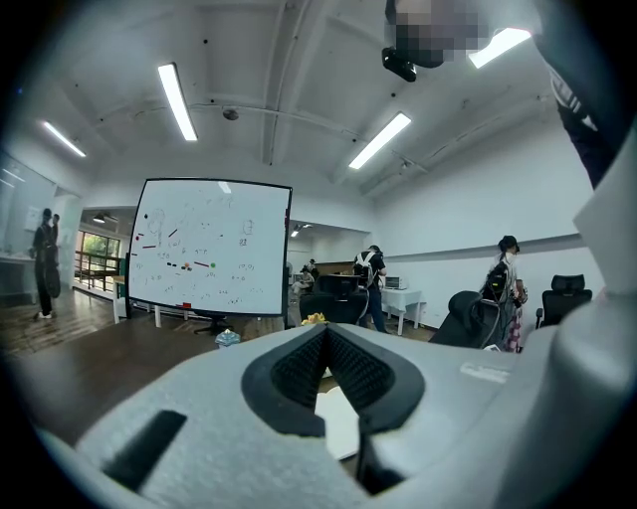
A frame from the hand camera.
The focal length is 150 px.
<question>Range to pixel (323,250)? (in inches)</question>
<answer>Somewhere near 231.4 in.</answer>
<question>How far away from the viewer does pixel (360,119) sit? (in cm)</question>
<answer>It's 187.1 cm away.</answer>
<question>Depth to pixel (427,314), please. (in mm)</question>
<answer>That's 2322 mm.</answer>
